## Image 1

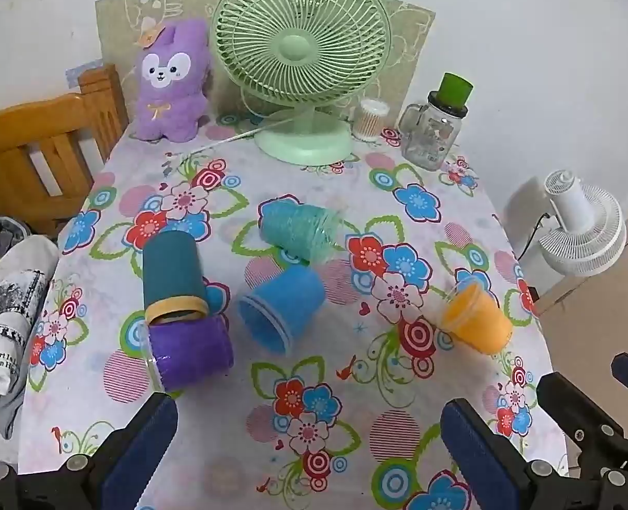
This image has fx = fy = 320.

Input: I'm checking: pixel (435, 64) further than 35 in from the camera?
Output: Nope
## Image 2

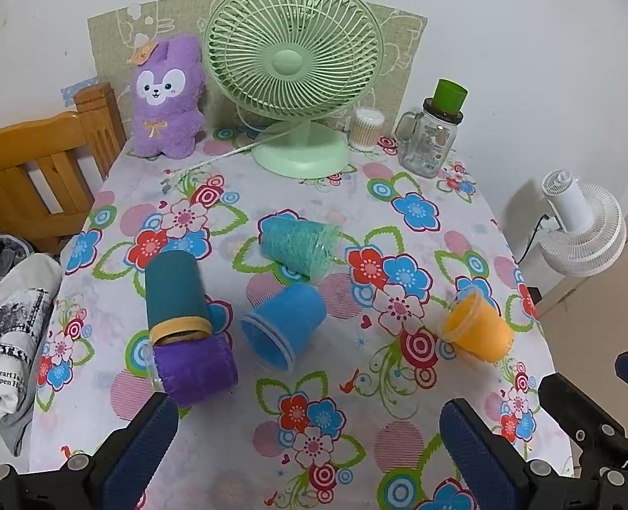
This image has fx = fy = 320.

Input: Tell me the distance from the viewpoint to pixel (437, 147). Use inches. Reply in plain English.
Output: 20 in, roughly.
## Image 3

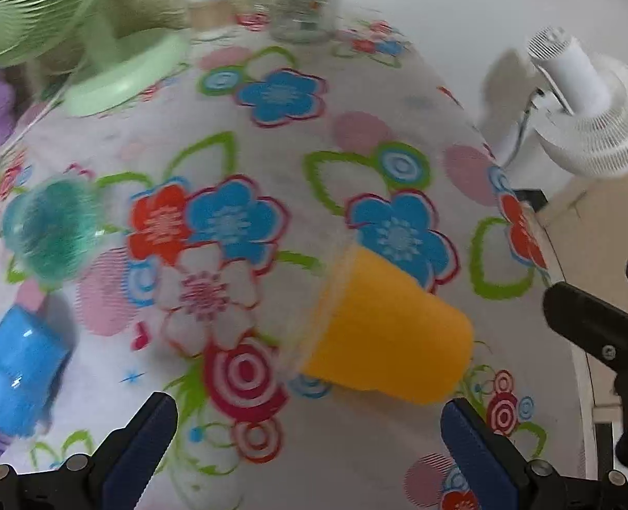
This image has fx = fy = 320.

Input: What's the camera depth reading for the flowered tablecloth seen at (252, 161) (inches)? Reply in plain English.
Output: Somewhere near 9 in.
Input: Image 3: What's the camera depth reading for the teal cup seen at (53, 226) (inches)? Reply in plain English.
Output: The depth is 7 in.
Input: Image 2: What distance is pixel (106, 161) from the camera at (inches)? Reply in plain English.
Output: Maybe 21 in.
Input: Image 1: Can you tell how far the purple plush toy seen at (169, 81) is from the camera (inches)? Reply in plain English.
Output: About 17 in.
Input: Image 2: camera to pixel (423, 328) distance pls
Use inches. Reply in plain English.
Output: It's about 15 in away.
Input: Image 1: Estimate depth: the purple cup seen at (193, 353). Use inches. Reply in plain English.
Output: Around 10 in.
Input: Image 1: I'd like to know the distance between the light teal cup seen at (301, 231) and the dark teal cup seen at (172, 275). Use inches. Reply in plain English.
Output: roughly 6 in
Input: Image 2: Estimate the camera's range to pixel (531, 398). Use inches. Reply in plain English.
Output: That's 13 in.
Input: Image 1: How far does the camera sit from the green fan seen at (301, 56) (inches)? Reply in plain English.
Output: It's 13 in away.
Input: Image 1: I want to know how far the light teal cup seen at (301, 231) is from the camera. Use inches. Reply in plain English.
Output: Maybe 14 in.
